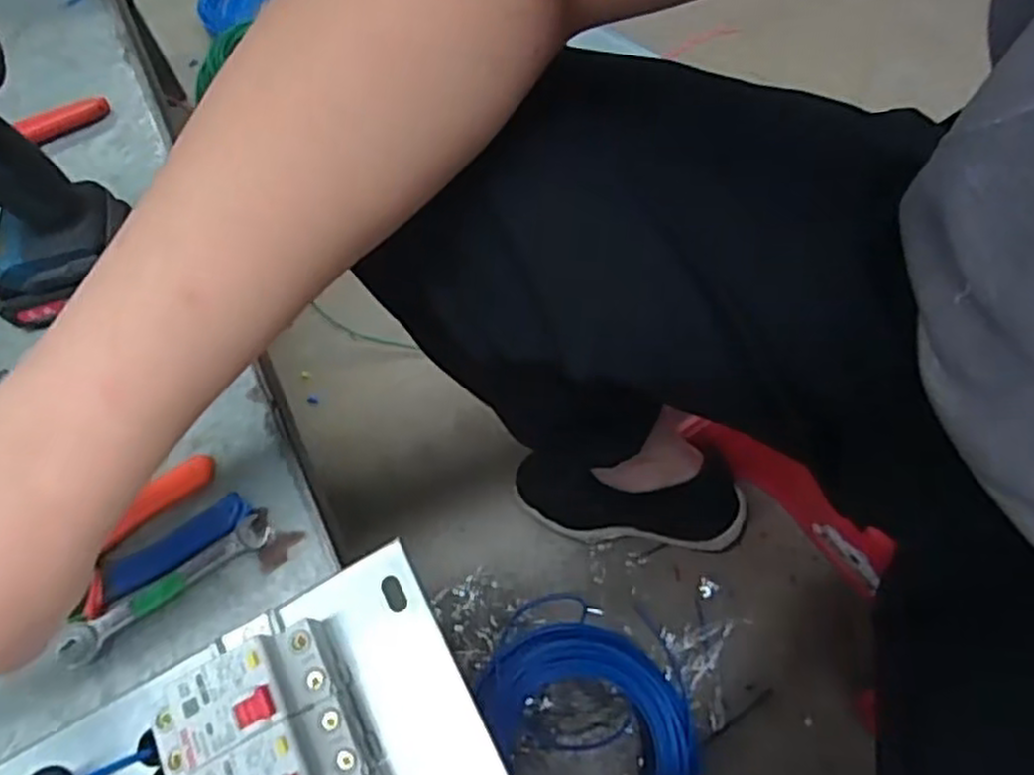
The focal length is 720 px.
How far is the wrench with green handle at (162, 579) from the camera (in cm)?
39.8
